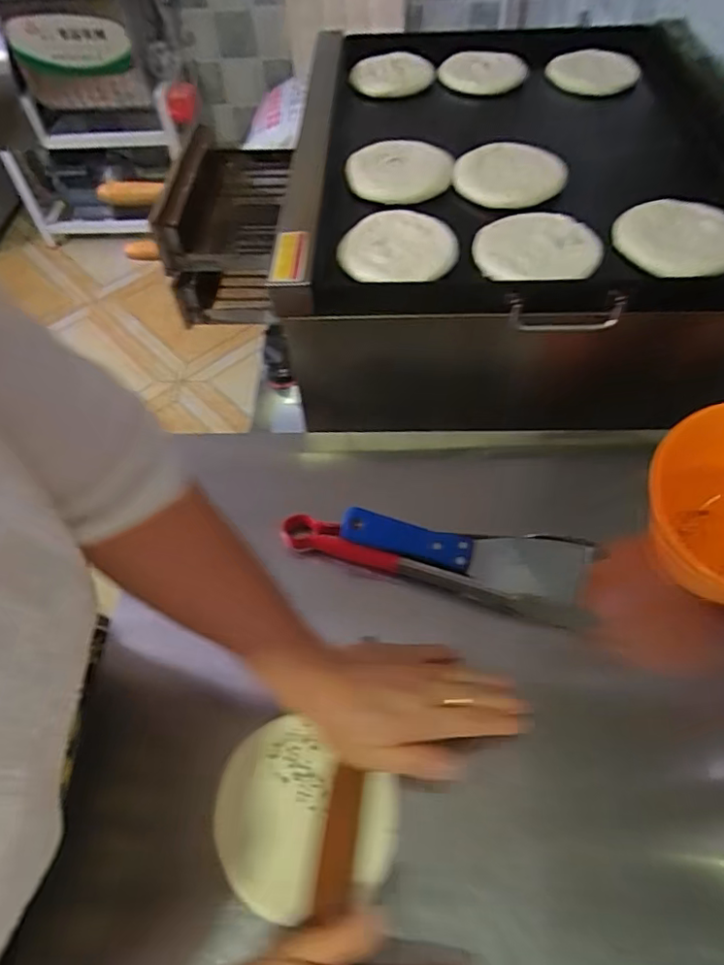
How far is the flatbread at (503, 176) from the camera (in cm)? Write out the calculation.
Opposite edges: (452, 176), (567, 176)
Real span ≈ 14.1 cm
Span in the image = 567 - 452 = 115 px
Focal length ≈ 570 px
Depth = focal length × real span / span in the image = 570 × 14.1 / 115 = 69.9 cm
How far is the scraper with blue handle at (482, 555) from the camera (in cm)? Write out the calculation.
Opposite edges: (340, 536), (586, 574)
Real span ≈ 22.2 cm
Span in the image = √((586 - 340)² + (574 - 536)²) = 249 px
Depth = focal length × real span / span in the image = 570 × 22.2 / 249 = 50.8 cm
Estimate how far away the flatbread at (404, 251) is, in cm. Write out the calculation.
Opposite edges: (336, 249), (459, 249)
Real span ≈ 13.5 cm
Span in the image = 459 - 336 = 123 px
Depth = focal length × real span / span in the image = 570 × 13.5 / 123 = 62.6 cm
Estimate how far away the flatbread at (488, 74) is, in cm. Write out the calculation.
Opposite edges: (437, 73), (528, 73)
Real span ≈ 14.1 cm
Span in the image = 528 - 437 = 91 px
Depth = focal length × real span / span in the image = 570 × 14.1 / 91 = 88.3 cm
